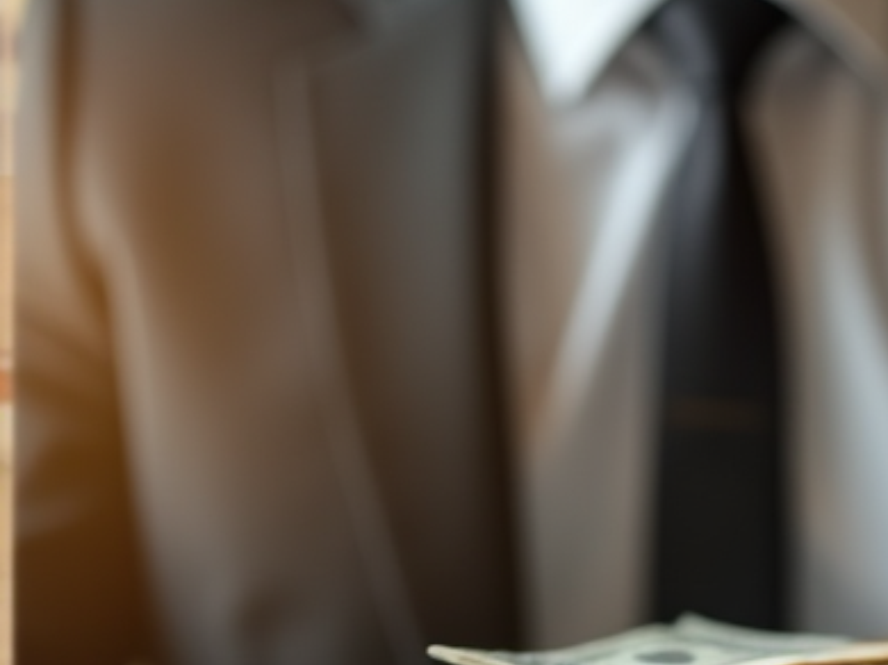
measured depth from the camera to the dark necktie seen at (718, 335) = 96.3cm.
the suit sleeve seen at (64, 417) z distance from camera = 101.0cm.
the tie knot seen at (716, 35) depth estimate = 97.8cm.
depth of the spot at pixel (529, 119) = 101.5cm.
